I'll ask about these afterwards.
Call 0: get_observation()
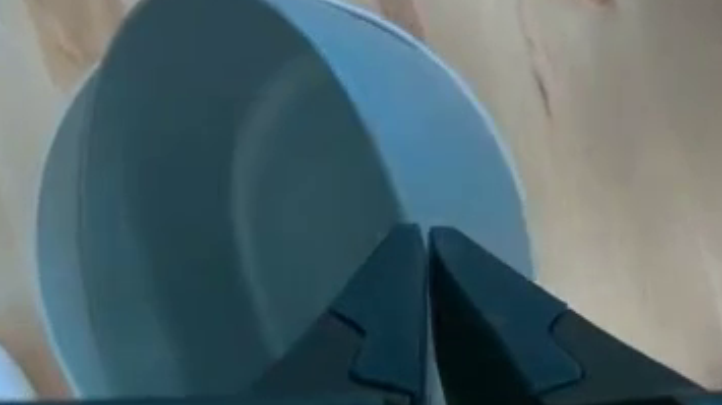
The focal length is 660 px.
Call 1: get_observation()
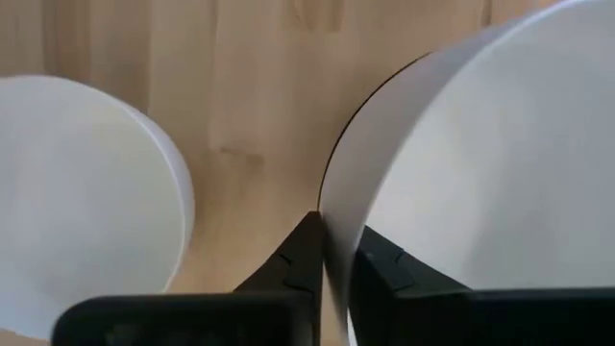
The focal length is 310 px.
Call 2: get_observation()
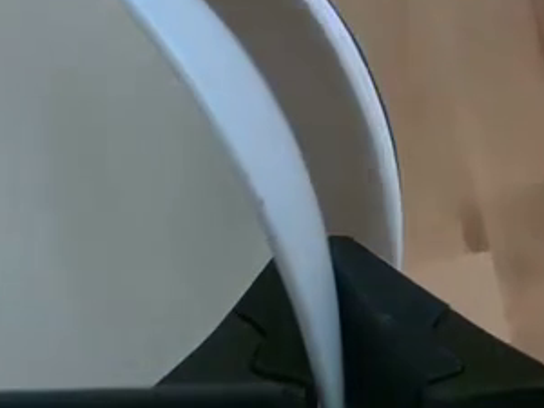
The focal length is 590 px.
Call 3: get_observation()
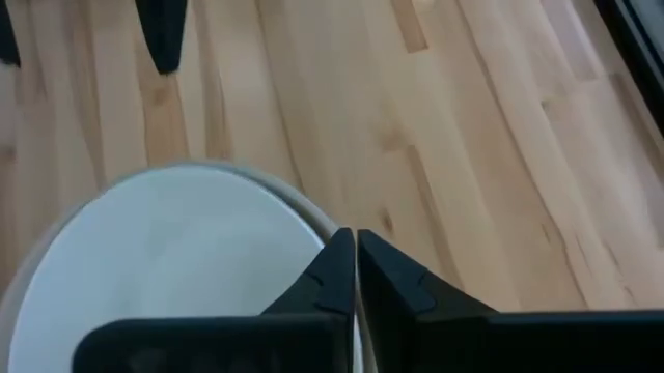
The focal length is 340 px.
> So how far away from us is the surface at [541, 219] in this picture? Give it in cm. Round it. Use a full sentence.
The surface at [541, 219] lies at roughly 31 centimeters from the camera.
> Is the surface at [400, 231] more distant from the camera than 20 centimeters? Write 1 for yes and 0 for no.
1
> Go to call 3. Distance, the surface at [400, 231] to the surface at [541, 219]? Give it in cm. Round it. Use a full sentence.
From the surface at [400, 231] to the surface at [541, 219] it is 13 centimeters.
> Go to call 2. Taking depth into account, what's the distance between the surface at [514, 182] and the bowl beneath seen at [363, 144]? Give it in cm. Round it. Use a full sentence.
The Euclidean distance from the surface at [514, 182] to the bowl beneath seen at [363, 144] measures 13 centimeters.
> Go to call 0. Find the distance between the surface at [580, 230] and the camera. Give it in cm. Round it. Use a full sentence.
Relative to the camera, the surface at [580, 230] sits at a depth of 23 centimeters.
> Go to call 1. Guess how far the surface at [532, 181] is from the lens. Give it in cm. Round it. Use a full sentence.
The distance between the lens and the surface at [532, 181] is 13 centimeters.
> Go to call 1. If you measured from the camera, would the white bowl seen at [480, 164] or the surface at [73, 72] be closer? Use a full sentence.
The nearer to the camera, of the white bowl seen at [480, 164] and the surface at [73, 72], is the white bowl seen at [480, 164].
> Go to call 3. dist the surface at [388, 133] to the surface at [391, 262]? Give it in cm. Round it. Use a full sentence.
The surface at [391, 262] lies at a distance from the surface at [388, 133] of about 26 centimeters.
